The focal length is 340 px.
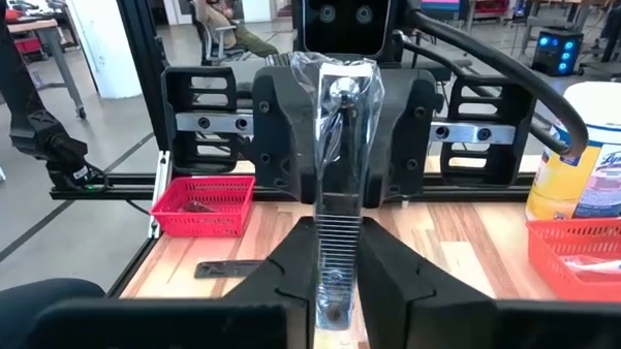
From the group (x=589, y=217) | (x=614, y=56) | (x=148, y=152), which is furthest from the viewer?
(x=614, y=56)

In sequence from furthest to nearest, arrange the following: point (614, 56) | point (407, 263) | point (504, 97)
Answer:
1. point (614, 56)
2. point (504, 97)
3. point (407, 263)

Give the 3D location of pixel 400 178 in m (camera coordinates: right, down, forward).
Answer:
(0.043, 0.002, 0.161)

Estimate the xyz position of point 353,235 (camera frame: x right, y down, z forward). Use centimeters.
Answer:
(1.3, 1.8, 10.0)

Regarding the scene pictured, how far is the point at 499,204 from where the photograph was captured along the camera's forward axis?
1.931ft

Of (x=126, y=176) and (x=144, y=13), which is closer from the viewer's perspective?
(x=144, y=13)

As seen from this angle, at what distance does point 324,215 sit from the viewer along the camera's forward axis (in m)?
0.099

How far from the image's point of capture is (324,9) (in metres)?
0.171

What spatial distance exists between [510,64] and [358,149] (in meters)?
0.103

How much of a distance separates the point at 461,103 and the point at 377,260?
0.124 meters

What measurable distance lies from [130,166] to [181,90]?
2.711 m

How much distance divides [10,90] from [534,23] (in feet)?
18.643

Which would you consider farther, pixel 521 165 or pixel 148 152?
pixel 148 152

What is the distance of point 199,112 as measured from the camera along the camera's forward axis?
0.572 ft

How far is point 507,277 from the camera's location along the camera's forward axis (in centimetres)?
45.1

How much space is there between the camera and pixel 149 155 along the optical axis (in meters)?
2.710

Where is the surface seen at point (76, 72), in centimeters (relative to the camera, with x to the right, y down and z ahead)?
(-327.8, -142.9, 462.2)

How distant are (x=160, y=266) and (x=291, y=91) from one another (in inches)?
17.72

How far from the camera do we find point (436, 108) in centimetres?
15.6

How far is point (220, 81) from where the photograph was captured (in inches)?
7.20

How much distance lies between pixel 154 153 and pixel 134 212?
83.6 centimetres

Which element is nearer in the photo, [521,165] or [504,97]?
[504,97]

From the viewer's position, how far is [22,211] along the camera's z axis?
6.892 ft
